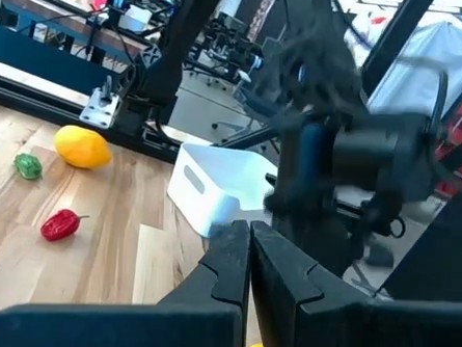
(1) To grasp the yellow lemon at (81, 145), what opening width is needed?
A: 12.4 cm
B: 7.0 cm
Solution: B
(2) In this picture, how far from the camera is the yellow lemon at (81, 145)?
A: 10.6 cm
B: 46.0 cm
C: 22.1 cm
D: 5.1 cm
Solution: B
